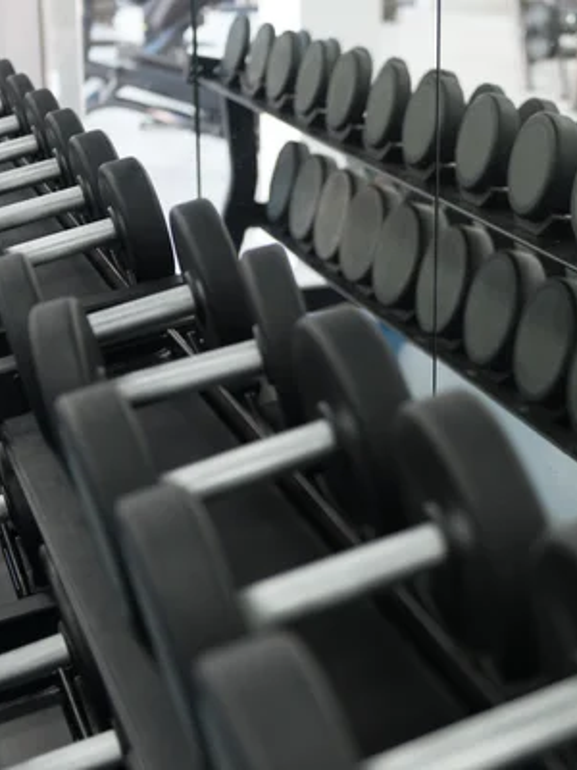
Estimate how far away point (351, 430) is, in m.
0.677
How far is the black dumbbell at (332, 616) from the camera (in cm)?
56.8
